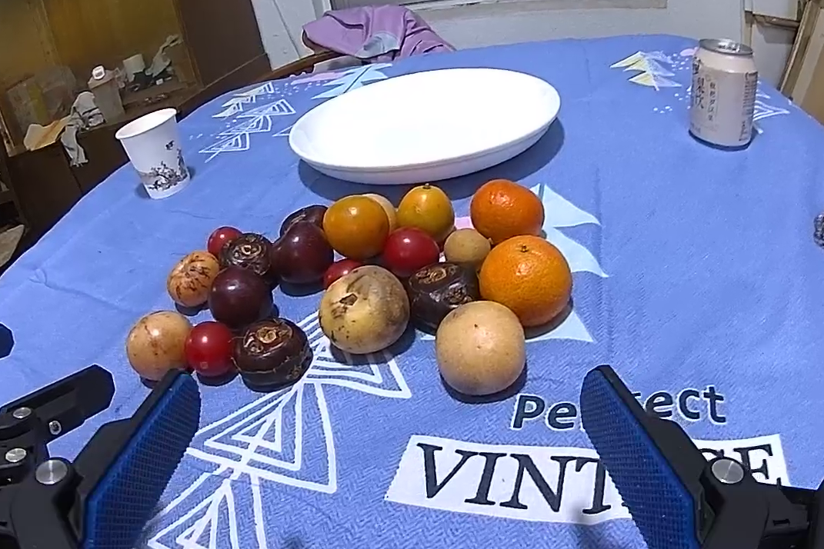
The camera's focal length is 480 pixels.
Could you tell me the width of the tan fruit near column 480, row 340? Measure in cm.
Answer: 4.0
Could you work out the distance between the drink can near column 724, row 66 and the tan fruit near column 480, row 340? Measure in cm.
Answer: 32.4
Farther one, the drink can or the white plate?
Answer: white plate
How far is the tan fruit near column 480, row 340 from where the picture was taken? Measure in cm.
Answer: 19.8
